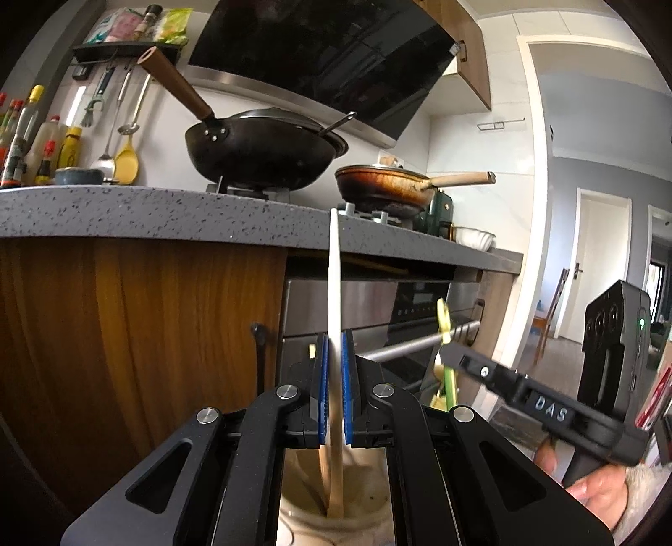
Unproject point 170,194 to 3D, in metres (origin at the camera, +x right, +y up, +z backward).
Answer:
(-0.140, 0.070, -0.178)

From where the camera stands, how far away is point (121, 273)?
7.19 inches

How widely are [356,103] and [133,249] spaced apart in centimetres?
90.8

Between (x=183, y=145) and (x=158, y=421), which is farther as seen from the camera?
(x=183, y=145)

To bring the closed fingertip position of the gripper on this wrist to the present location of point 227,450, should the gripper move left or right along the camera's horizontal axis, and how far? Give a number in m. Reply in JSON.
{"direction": "left", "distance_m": 0.031}

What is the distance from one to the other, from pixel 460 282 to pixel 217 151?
1.949 ft

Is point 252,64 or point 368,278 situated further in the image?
point 252,64

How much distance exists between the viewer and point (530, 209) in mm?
847

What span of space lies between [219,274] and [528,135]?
51.16 inches

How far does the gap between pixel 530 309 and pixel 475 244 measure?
14.80 inches

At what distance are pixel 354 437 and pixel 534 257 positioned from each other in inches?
44.48

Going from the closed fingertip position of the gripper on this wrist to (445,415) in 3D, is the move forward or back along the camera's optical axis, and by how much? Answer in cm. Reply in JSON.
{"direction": "back", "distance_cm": 6.3}

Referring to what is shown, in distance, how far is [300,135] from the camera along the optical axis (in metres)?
0.414

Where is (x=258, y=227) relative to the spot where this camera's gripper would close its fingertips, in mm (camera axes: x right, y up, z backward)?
(-73, 83, -104)

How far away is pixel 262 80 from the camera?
0.615 metres

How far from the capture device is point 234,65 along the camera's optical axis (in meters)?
0.536

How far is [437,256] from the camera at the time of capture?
16.90 inches

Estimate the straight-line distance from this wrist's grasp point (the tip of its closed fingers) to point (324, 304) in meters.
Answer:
0.209

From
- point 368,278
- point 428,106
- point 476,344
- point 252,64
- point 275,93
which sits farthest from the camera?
point 428,106

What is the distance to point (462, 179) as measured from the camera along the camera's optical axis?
0.534 metres

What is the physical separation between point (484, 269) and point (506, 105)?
0.961m

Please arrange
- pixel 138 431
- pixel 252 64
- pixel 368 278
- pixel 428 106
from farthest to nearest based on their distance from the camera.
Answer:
pixel 428 106, pixel 252 64, pixel 368 278, pixel 138 431

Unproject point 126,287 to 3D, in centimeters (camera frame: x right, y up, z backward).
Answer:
(-20.2, -0.9, -18.8)

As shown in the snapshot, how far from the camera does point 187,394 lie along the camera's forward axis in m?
0.247

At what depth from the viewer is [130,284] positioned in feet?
0.627

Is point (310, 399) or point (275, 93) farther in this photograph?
point (275, 93)

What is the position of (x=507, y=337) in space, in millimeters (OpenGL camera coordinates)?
(744, -259, -926)
